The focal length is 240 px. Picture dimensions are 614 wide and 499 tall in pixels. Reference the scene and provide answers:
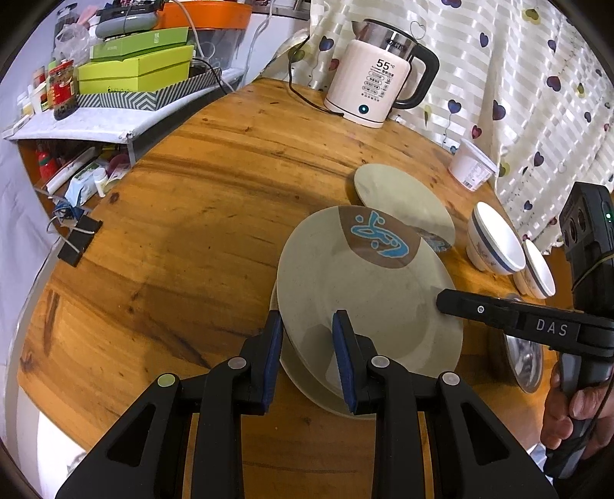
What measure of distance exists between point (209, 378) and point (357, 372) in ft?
0.169

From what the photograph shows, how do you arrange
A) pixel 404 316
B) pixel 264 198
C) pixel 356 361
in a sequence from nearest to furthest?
1. pixel 356 361
2. pixel 404 316
3. pixel 264 198

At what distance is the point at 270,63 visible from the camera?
42.1cm

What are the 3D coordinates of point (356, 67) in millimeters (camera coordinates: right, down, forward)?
(100, -371, 341)

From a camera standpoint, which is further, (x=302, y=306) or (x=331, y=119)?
(x=331, y=119)

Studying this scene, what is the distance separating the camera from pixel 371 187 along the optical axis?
0.864 feet

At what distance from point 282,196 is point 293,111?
256mm

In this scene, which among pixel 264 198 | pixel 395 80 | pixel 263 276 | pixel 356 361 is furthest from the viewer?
pixel 395 80

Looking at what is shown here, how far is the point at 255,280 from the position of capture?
174 mm

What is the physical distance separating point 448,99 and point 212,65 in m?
0.673

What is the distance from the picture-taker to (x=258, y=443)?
0.362 ft

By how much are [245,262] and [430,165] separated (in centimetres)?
44.8

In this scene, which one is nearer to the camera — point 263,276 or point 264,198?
point 263,276

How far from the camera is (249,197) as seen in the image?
0.219 m

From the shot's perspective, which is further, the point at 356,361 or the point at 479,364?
the point at 479,364

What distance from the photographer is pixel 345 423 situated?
0.130 m

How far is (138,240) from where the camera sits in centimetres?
16.1

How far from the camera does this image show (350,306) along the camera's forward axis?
149 mm

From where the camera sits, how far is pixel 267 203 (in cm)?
22.1

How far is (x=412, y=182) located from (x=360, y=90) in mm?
238

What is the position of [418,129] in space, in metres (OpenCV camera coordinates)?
(0.333, -0.376, 0.563)

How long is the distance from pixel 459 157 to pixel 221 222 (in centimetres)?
51.0

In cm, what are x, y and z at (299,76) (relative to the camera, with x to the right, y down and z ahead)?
(-1.6, -51.3, 52.3)
